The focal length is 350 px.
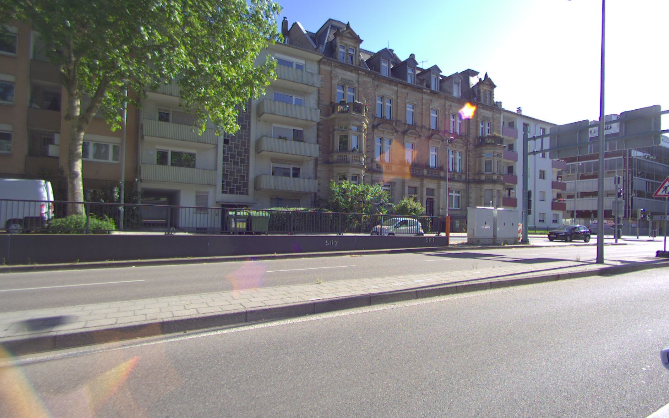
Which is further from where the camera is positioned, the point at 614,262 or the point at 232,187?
the point at 232,187

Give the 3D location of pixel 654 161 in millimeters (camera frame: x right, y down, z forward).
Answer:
(58356, -8421, 62974)

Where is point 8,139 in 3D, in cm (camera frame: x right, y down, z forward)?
(-1894, -389, 2057)

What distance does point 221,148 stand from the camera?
26.4 m

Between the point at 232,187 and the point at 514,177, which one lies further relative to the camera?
the point at 514,177

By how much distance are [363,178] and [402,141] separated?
20.1ft

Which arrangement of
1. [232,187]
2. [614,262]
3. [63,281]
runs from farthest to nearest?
[232,187] > [614,262] > [63,281]

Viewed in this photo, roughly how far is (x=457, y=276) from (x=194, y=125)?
21.7m

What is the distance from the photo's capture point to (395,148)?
34.4 meters

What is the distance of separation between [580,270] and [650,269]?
2978 mm

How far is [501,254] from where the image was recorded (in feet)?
46.3

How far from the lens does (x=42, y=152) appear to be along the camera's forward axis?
22417 mm

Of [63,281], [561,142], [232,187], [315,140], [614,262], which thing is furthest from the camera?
[315,140]

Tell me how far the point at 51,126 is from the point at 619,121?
32566mm

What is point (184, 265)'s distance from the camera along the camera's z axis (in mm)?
10850

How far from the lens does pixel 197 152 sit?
25.3 m

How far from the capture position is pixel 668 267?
10.3m

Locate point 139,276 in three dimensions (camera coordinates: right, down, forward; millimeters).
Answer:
(-4808, 1592, 8693)

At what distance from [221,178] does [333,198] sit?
8.59 m

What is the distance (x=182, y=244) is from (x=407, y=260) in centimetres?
798

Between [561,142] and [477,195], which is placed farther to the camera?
[477,195]

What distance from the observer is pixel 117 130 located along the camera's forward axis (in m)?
23.0

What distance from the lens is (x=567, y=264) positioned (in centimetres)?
944
